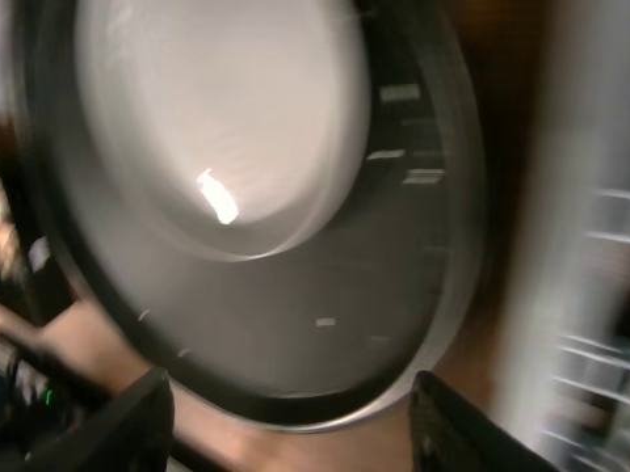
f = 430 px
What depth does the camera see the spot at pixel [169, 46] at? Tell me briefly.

Roughly 24.2cm.

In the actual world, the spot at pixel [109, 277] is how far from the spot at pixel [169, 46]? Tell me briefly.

Just about 22.8cm.

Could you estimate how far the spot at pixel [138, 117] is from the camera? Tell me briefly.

Roughly 27.5cm from the viewpoint.

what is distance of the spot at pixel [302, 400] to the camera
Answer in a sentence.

The spot at pixel [302, 400] sits about 30.1cm away.

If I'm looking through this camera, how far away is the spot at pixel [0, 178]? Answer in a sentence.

Its depth is about 34.7cm.

